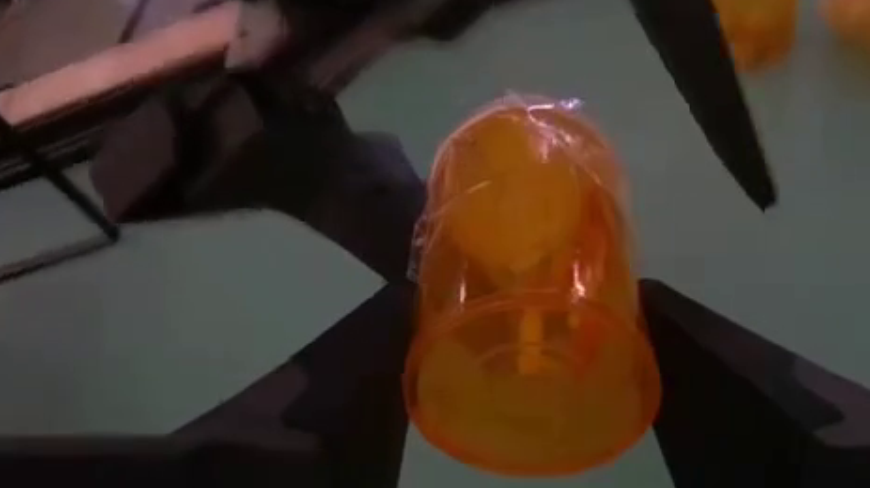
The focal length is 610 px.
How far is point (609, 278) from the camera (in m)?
0.10
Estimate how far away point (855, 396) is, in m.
0.06
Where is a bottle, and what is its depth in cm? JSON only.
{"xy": [532, 378], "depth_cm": 8.9}
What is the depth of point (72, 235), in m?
0.39
